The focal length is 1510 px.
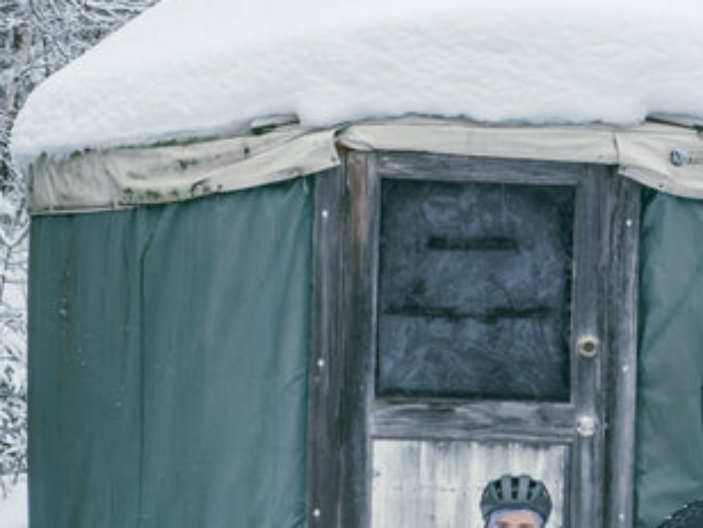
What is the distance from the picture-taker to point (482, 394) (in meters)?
4.71

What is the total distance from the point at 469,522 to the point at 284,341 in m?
0.79

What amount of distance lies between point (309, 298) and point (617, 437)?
1026 millimetres

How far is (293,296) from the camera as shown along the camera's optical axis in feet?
15.3

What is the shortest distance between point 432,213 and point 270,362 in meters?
0.67

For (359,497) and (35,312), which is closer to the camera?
(359,497)

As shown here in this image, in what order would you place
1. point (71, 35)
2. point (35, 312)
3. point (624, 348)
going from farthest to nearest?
point (71, 35) → point (35, 312) → point (624, 348)

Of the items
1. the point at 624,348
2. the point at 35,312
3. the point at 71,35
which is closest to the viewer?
the point at 624,348

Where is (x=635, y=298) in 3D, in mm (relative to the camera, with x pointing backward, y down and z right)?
(-4512, 105, 860)

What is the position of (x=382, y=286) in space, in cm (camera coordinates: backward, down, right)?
(-475, 7, 10)

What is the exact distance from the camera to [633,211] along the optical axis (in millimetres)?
4502

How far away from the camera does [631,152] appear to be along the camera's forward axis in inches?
174

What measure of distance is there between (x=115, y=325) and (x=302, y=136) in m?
1.00

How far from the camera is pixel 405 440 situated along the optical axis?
4577mm

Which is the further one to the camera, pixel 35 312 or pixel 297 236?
pixel 35 312

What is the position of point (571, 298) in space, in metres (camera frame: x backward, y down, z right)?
(-4.58, 0.11, 0.67)

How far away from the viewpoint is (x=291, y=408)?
4.65 meters

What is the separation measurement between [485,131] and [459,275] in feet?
1.64

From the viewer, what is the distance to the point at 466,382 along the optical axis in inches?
187

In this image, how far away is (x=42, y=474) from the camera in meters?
5.45

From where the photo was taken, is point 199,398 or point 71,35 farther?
point 71,35

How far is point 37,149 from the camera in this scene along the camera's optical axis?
543 cm

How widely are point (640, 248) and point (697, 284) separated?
0.70 feet
